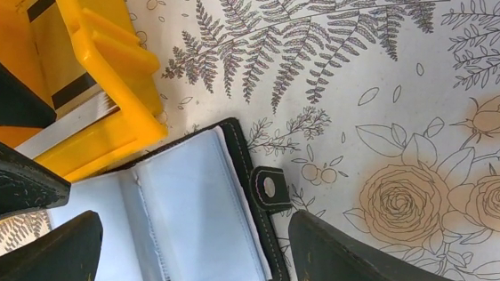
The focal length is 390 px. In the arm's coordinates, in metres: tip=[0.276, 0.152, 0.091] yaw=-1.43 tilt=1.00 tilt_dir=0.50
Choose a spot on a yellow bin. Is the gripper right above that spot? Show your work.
Yellow bin: at (36, 3)
Where the gripper would land: (265, 207)
Error right in the picture ≈ -0.183 m
Error up in the picture ≈ 0.159 m
Picture right, in the arm's axes = (cos(yaw), sin(yaw)) = (cos(-1.43), sin(-1.43)) = (0.140, -0.990)
Picture up, in the arm's axes = (-sin(yaw), cos(yaw)) = (0.990, 0.140)
Move = error right * picture right + error up * picture up = -0.183 * (0.140, -0.990) + 0.159 * (0.990, 0.140) = (0.132, 0.203) m
New position = tip + move = (0.276, 0.152) + (0.132, 0.203) = (0.408, 0.355) m
Distance to move = sqrt(0.132^2 + 0.203^2) = 0.242 m
Lined up (within 0.02 m)? 0.242 >= 0.02, so no
